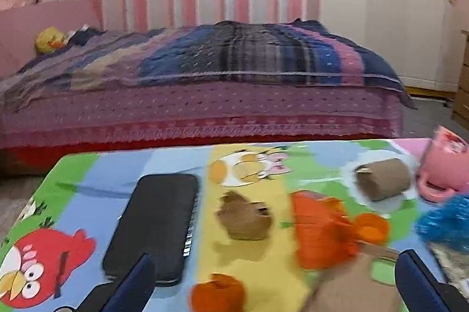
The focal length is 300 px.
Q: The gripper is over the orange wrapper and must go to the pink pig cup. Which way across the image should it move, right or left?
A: right
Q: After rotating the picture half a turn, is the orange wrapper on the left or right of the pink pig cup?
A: right
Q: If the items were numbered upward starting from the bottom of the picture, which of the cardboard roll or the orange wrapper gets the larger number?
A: the cardboard roll
